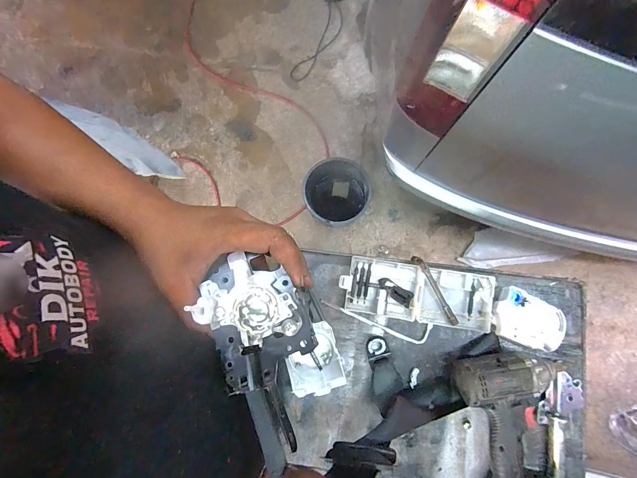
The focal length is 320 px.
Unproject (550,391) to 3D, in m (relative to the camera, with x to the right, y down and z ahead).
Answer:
(0.339, 0.224, 0.464)

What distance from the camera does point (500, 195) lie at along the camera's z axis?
117.1cm

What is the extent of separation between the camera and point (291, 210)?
4.827 ft

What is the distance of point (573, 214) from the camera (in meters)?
1.163

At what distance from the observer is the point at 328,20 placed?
1665 millimetres

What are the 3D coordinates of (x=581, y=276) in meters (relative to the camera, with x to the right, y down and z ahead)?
(1.169, 0.166, 1.410)

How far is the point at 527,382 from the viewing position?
16.60 inches

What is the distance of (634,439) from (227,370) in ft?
5.912

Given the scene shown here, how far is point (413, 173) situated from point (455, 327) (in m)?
0.612

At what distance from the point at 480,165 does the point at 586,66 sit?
361mm

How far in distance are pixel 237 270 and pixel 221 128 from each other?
141.6 cm

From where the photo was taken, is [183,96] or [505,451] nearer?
[505,451]

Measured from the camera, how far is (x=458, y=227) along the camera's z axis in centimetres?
139.7

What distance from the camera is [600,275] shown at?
140.0 centimetres

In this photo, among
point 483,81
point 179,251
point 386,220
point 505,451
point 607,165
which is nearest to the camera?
point 179,251

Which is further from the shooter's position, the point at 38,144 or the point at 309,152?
the point at 309,152

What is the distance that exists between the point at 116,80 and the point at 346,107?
1142mm

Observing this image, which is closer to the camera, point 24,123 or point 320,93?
point 24,123

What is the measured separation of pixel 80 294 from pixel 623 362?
188.5cm

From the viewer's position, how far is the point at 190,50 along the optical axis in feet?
5.191

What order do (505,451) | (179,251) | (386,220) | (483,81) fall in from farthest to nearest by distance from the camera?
1. (386,220)
2. (483,81)
3. (505,451)
4. (179,251)

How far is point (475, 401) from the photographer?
1.399ft

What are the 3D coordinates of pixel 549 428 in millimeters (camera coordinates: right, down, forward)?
(334, 274, 460)
